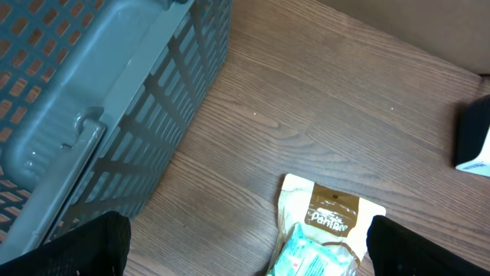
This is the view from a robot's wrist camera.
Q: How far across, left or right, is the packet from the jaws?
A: Right 113 millimetres.
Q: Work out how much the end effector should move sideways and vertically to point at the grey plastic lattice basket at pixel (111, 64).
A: Left 228 millimetres and up 1 millimetre.
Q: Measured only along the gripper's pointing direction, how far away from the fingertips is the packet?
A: 196 millimetres.
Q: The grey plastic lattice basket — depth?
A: 420 millimetres.
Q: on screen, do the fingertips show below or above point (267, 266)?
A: In the image, the fingertips are above point (267, 266).
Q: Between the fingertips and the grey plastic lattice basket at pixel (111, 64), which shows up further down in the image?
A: The fingertips are further down in the image.
